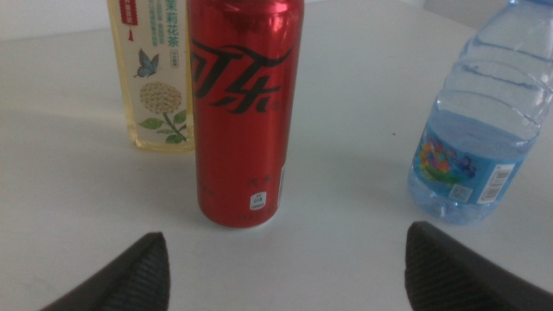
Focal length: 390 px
### Moving a pointer leftward across the image, is the red soda can at (x=240, y=112) reached after the pale-yellow tea bottle at (x=155, y=73)?
no

### If you stuck a marker halfway between the red soda can at (x=240, y=112) and the pale-yellow tea bottle at (x=155, y=73), which side of the marker would the pale-yellow tea bottle at (x=155, y=73) be on, right or left?
left

